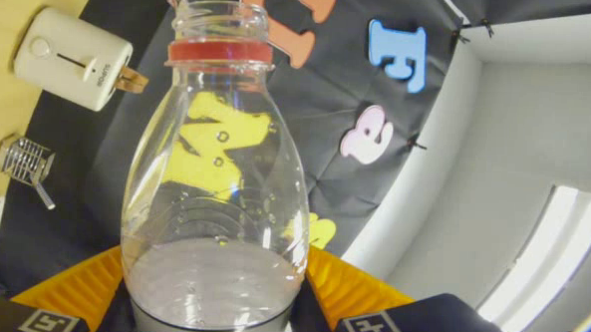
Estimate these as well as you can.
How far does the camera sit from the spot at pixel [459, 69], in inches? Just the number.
65.6
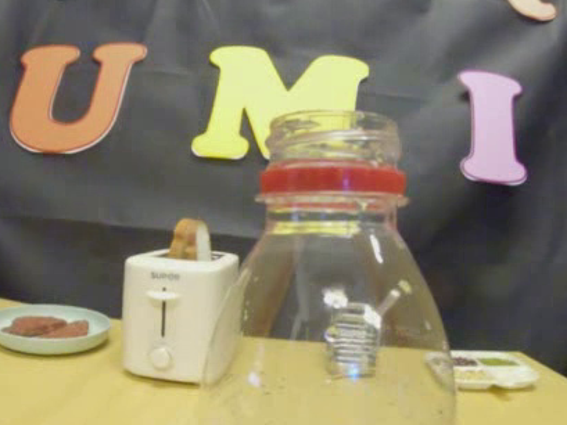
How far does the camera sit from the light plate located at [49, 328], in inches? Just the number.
25.5
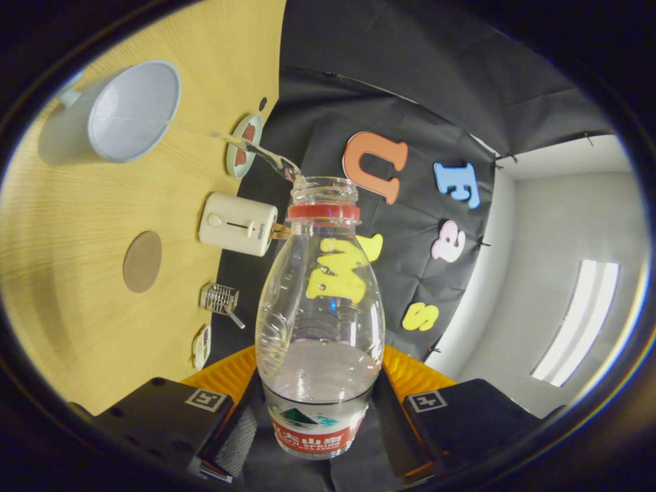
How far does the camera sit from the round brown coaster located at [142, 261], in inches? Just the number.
9.5
